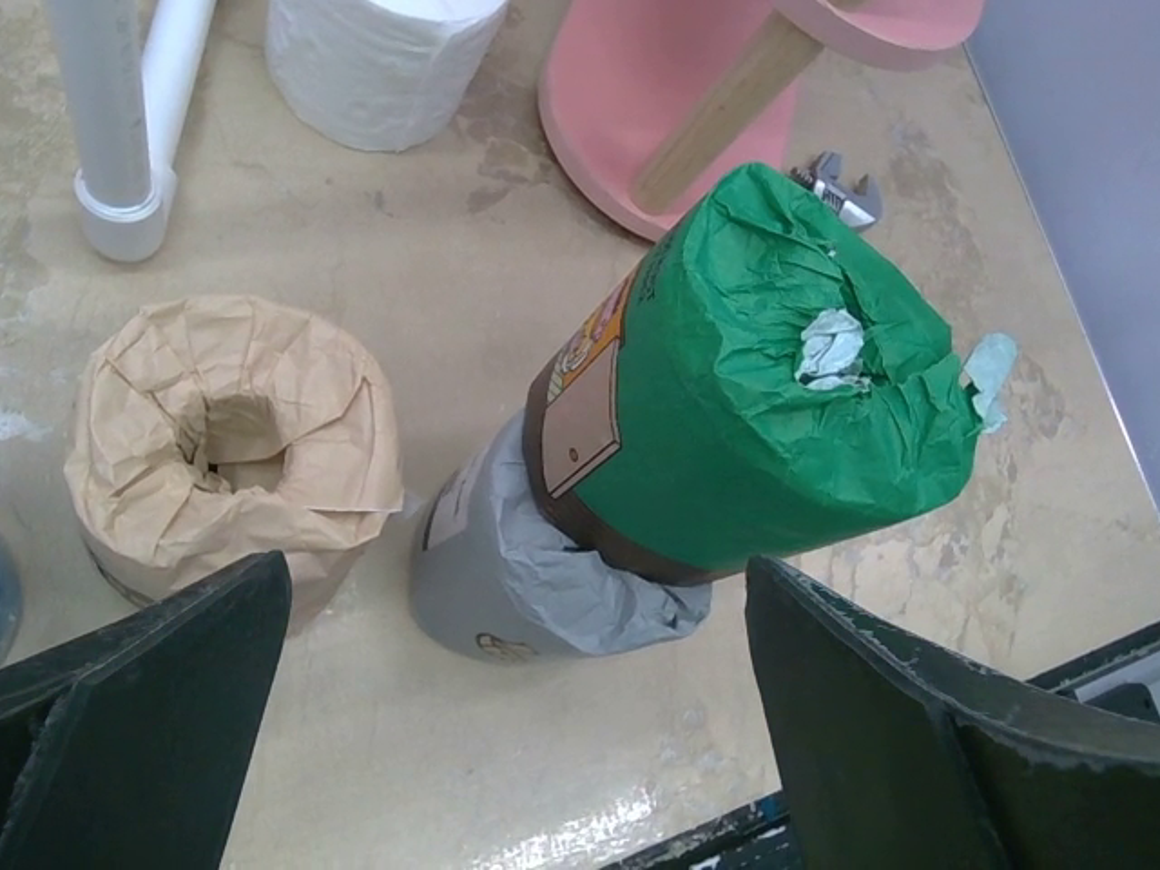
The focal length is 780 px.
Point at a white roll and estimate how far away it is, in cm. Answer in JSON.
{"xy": [370, 58], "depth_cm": 38.3}
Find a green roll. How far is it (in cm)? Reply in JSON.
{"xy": [705, 463], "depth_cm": 21.8}
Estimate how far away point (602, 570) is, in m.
0.294
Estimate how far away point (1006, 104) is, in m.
0.808
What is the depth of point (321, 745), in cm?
34.8
